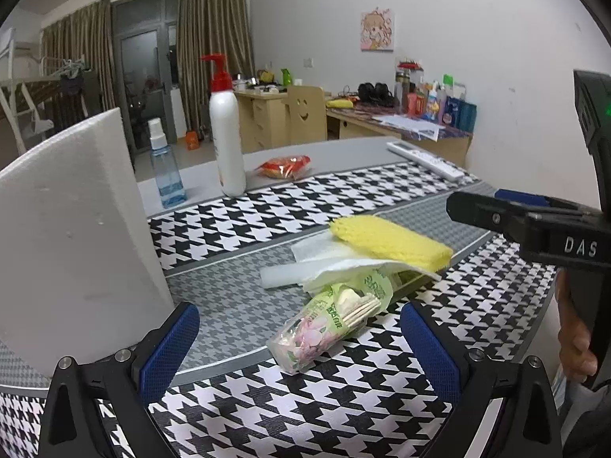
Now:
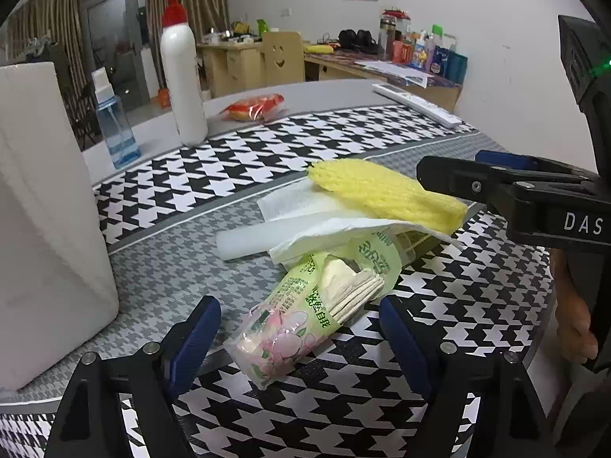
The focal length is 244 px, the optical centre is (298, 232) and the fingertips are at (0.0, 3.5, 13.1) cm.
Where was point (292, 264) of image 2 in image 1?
[316, 292]
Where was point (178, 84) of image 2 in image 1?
[224, 143]
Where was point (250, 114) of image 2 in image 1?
[281, 172]
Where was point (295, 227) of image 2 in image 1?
[320, 266]
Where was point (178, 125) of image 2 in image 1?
[222, 178]
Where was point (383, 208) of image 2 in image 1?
[384, 253]
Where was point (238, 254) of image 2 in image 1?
[276, 284]
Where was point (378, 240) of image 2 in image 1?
[377, 274]
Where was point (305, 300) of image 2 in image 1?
[326, 311]
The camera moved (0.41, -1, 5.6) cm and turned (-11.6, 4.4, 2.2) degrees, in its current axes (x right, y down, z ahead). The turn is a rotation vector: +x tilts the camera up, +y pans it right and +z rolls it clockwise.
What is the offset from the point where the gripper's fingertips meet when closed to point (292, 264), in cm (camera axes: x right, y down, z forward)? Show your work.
Match in image 1: (316, 292)
Lens distortion: small
Without the rotation = (316, 292) rotated by (11.6, -4.4, -2.2) degrees = (298, 241)
Disparity in y = 241 - 264 = -23 px
Pixels from centre = 241 - 232 = 9 px
Depth = (focal length × move down - pixels from centre × move ahead) / disparity = (244 × (-1) - 9 × 5.6) / (-23) = (-244 - 50.4) / (-23) = -294.4 / (-23) = 12.8 cm
Right of the camera = (x - centre x) × depth / focal length = (292 - 298) × 12.8 / 244 = -0.3 cm
Down from the camera = (y - centre y) × depth / focal length = (264 - 232) × 12.8 / 244 = 1.7 cm
Offset = (right, down, depth) - fingertips = (-0.3, 1.7, 12.8) - (0.0, 3.5, 13.1) = (-0.3, -1.8, -0.3) cm
Between the fingers? no
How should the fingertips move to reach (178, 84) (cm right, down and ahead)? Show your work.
Match in image 1: (224, 143)
Lens distortion: too large to triangulate
Depth ≈ 19.2 cm
Right of the camera ≈ -12.2 cm
Down from the camera ≈ -15.1 cm
Offset = (right, down, depth) - fingertips = (-12.2, -15.1, 19.2) - (0.0, 3.5, 13.1) = (-12.2, -18.6, 6.1) cm
Between the fingers? no
